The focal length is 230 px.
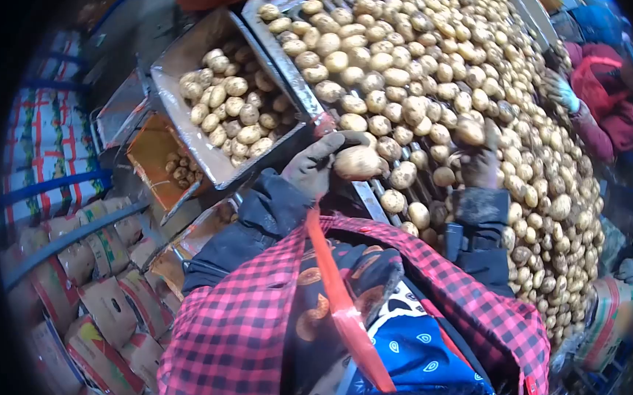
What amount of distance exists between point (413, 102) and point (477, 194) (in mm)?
212

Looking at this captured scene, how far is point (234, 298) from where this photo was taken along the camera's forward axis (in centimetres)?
16.6

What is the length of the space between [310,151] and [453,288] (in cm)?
24.0

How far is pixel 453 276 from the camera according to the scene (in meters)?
0.172

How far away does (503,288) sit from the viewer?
0.276 m

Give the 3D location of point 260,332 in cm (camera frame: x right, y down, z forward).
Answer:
(-4.1, 9.2, 13.2)

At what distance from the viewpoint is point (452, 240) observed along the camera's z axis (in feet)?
1.092

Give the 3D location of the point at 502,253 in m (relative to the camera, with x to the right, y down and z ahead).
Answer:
(0.317, 0.093, 0.282)

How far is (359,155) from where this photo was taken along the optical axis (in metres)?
0.303

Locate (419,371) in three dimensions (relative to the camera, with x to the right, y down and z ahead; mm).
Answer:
(52, 92, 83)

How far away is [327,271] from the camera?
131 mm

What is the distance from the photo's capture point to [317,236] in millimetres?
163

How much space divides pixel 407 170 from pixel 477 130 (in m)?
0.177

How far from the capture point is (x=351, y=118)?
42.7 cm

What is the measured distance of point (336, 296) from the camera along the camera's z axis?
0.112m
